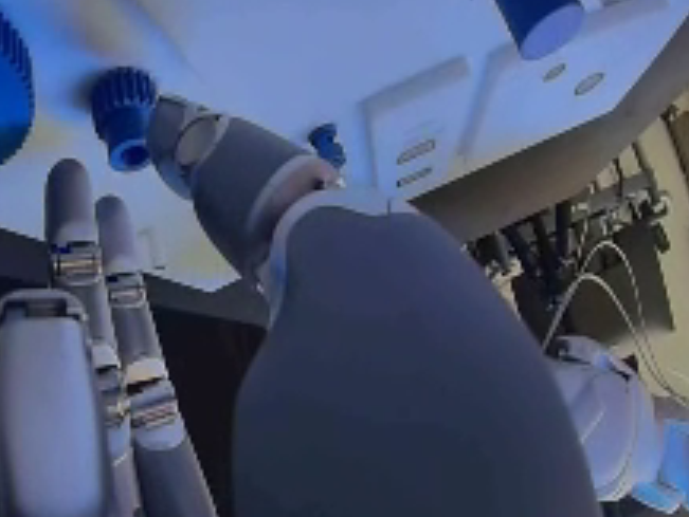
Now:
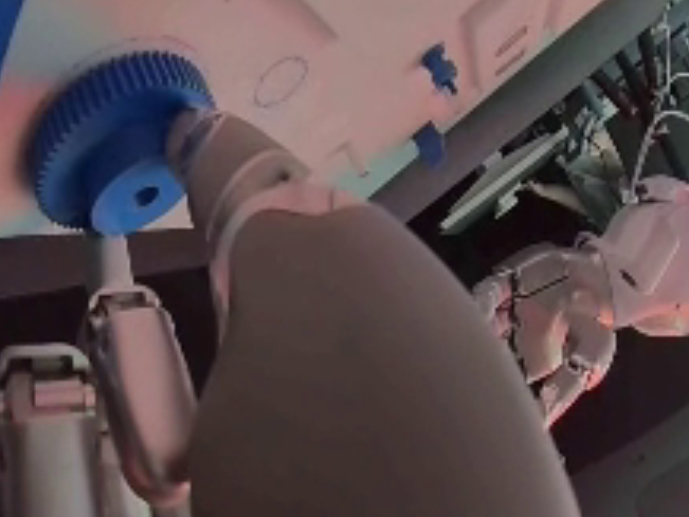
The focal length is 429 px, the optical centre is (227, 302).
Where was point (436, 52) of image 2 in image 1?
[326, 131]
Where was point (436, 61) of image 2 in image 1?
[325, 142]
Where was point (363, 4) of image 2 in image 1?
[212, 22]
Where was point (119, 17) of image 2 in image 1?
out of view
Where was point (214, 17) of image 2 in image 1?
out of view
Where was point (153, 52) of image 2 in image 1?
out of view
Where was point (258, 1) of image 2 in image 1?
out of view
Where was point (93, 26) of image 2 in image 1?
out of view
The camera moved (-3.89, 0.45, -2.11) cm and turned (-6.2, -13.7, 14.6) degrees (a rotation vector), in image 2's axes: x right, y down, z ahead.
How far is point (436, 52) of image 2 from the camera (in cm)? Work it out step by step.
Match in image 1: (326, 131)
Lens distortion: too large to triangulate
Depth by eye ≈ 18.8 cm
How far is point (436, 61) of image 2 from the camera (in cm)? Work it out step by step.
Match in image 1: (325, 142)
Lens distortion: too large to triangulate
Depth by eye ≈ 18.9 cm
